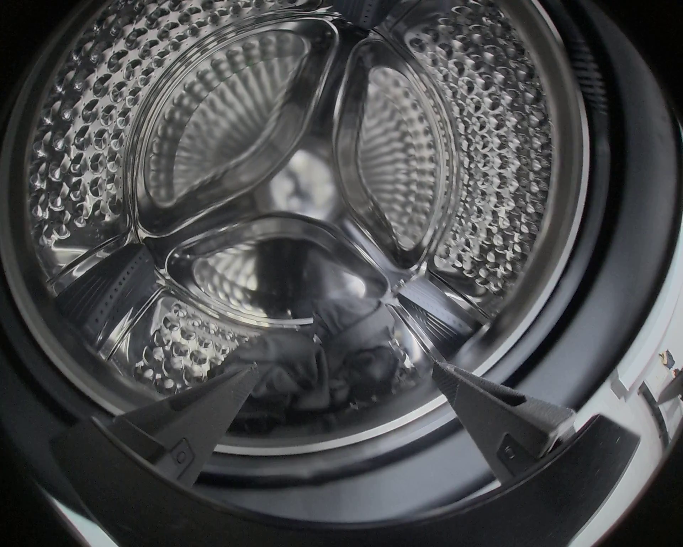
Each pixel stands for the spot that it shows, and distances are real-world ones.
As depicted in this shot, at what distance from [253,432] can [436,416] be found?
0.133 metres

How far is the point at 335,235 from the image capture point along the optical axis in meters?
0.268

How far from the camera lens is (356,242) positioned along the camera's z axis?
282 mm

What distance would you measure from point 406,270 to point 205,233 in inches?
13.36

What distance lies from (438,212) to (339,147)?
203 mm

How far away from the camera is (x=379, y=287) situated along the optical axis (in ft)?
1.129

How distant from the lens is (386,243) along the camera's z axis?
0.302 metres

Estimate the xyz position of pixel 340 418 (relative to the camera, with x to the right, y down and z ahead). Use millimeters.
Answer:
(0, 122, 130)

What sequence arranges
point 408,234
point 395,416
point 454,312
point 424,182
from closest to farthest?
point 395,416
point 454,312
point 424,182
point 408,234

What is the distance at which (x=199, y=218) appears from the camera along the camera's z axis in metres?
0.209

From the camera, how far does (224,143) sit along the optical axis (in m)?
0.173

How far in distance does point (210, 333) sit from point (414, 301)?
0.323 metres

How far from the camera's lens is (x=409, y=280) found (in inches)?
13.23

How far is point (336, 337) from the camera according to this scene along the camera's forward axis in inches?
8.96

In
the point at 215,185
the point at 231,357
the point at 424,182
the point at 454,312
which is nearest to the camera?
the point at 231,357

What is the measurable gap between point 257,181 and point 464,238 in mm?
315

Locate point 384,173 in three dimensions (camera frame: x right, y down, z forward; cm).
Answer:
(6.2, -14.0, 23.9)

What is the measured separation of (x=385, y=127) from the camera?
0.681 feet

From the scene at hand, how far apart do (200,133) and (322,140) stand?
16.0cm

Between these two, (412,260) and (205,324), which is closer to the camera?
(205,324)

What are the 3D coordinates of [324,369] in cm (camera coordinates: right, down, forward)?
(-1.9, 10.6, 18.8)

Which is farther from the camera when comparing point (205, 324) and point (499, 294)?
point (205, 324)

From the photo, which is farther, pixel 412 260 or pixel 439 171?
pixel 412 260
